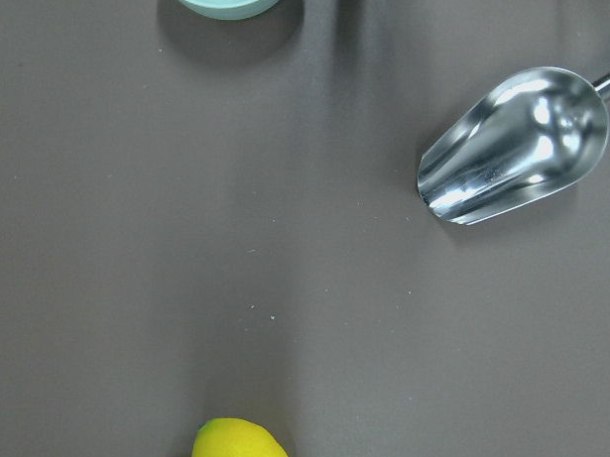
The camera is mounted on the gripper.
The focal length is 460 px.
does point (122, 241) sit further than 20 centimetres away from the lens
Yes.
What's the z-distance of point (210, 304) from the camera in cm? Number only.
39.3
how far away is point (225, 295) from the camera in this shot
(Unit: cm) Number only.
39.3
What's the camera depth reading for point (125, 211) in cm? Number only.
40.3
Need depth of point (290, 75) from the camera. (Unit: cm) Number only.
40.9
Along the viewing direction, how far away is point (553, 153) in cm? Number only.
36.5
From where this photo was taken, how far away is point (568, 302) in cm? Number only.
38.1
